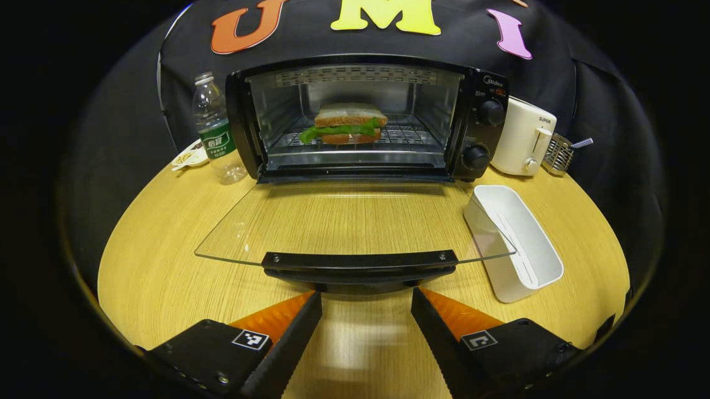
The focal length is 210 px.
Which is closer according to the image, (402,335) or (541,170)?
(402,335)

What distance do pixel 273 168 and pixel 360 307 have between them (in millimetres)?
218

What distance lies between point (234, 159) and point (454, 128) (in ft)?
1.03

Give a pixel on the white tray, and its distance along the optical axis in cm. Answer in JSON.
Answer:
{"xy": [522, 247], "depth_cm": 16.8}

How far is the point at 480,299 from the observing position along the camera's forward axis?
141 mm

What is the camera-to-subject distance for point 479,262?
173 millimetres

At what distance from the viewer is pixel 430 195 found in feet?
0.83

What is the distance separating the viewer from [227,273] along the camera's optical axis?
169 millimetres

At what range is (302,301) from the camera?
0.400ft

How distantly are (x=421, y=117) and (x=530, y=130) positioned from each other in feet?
0.64

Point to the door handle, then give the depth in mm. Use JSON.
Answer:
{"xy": [359, 262], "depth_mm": 118}

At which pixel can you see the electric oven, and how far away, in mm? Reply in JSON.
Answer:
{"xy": [367, 120], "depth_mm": 248}

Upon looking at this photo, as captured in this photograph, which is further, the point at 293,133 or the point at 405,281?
the point at 293,133

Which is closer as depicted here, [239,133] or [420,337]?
[420,337]

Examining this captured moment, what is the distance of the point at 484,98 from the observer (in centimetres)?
16.1

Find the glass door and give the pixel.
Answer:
(355, 218)

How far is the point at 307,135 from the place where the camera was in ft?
0.85

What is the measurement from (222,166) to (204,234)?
12.5cm

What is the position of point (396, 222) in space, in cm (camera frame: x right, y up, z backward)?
(4.6, -2.9, -22.1)

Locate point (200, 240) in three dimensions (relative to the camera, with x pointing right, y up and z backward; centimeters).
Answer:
(-20.1, -5.7, -20.0)

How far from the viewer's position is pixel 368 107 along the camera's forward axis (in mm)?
298
